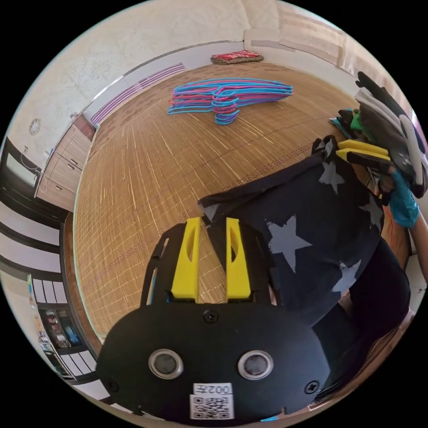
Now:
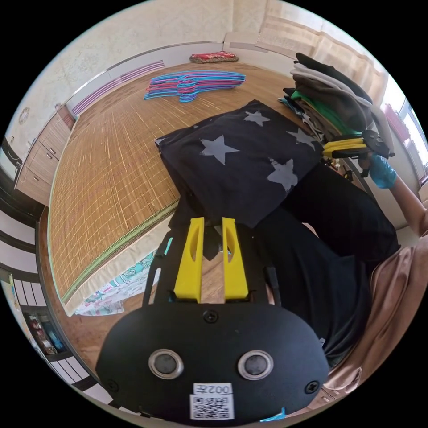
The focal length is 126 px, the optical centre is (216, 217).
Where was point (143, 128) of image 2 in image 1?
[173, 166]
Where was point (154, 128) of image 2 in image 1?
[189, 171]
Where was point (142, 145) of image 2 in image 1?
[176, 199]
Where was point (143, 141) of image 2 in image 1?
[176, 192]
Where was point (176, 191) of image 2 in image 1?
hidden
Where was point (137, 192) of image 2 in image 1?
hidden
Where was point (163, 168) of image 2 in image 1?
[211, 250]
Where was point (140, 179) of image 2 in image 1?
hidden
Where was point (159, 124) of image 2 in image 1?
[194, 164]
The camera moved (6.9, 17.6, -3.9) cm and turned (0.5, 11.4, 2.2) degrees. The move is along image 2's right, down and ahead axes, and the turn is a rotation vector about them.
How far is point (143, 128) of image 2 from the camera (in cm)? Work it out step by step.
Match in image 1: (173, 166)
Lens distortion: too large to triangulate
Depth by eye ≈ 32.3 cm
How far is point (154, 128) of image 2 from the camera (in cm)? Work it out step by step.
Match in image 1: (189, 171)
Lens distortion: too large to triangulate
Depth by eye ≈ 31.4 cm
